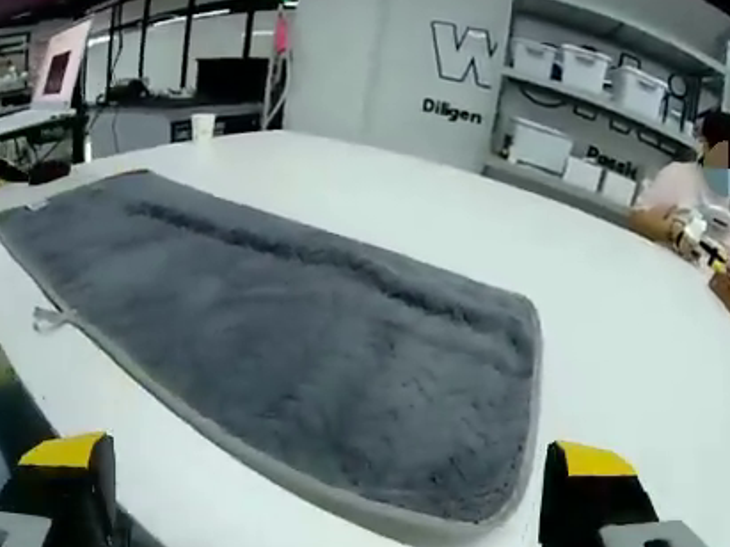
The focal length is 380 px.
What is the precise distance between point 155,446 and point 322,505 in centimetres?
10.2

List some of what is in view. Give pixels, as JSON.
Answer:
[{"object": "person", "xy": [698, 196]}, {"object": "table", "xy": [654, 364]}]

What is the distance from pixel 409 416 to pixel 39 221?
516mm

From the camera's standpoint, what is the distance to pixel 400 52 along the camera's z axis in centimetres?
254.8

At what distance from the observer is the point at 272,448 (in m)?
0.193

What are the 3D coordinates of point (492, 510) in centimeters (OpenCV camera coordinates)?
(7.6, 13.2, 17.3)

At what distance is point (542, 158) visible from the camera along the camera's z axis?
2150 millimetres

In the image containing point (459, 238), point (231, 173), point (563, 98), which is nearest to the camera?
point (459, 238)

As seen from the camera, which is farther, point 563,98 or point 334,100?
point 334,100

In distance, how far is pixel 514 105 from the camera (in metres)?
2.413

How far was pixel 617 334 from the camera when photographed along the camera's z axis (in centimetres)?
39.3

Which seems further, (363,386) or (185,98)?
(185,98)

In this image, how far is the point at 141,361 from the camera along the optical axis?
22.7cm

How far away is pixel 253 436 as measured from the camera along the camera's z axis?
0.650 ft

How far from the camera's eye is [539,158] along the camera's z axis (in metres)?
2.158

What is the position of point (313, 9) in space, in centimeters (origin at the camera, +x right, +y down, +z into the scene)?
(-34.8, -214.3, 248.3)

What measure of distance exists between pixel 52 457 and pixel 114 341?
0.662ft

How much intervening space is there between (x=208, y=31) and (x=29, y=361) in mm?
4778
